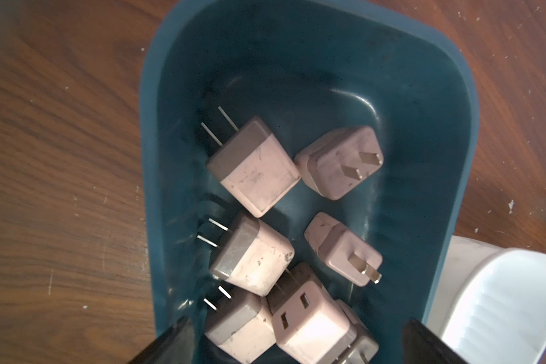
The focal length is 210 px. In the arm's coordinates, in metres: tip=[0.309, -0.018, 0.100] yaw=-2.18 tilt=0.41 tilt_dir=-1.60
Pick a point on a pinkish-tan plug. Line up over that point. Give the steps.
Pinkish-tan plug: pixel (337, 246)
Where the gripper would land: (269, 255)
Gap right in the picture ≈ 0.039 m
Gap up in the picture ≈ 0.008 m
Picture right, in the arm's axes = (cos(yaw), sin(yaw)) = (cos(-2.18), sin(-2.18)) = (-0.572, -0.820)
Picture up, in the arm's axes = (-sin(yaw), cos(yaw)) = (0.820, -0.572)
Move = gap right × picture right + gap up × picture up = 0.039 × (-0.572, -0.820) + 0.008 × (0.820, -0.572) = (-0.016, -0.037) m
Goal = tip + move = (0.309, -0.018) + (-0.016, -0.037) = (0.293, -0.055) m
Length of the move = √((-0.016)² + (-0.037)²) = 0.040 m
Already lined up (within 0.02 m)? 0.040 ≥ 0.02, so no
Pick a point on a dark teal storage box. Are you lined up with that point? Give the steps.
Dark teal storage box: pixel (318, 63)
Where the gripper would land: (269, 255)
Gap right in the picture ≈ 0.034 m
Gap up in the picture ≈ 0.110 m
Picture right, in the arm's axes = (cos(yaw), sin(yaw)) = (cos(-2.18), sin(-2.18)) = (-0.572, -0.820)
Picture up, in the arm's axes = (-sin(yaw), cos(yaw)) = (0.820, -0.572)
Move = gap right × picture right + gap up × picture up = 0.034 × (-0.572, -0.820) + 0.110 × (0.820, -0.572) = (0.071, -0.091) m
Goal = tip + move = (0.309, -0.018) + (0.071, -0.091) = (0.380, -0.109) m
Length of the move = √(0.071² + (-0.091)²) = 0.115 m
Lined up (within 0.02 m)? 0.115 ≥ 0.02, so no
